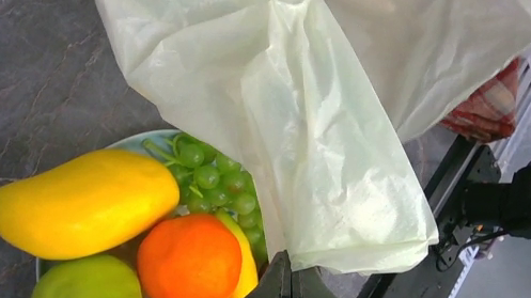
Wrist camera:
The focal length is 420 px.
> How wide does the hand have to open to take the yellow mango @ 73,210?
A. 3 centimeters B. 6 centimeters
B
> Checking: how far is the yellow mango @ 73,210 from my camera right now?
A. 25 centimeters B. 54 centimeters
A
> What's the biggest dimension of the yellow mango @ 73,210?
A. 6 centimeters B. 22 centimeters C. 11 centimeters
C
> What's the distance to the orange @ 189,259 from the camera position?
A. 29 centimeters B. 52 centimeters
A
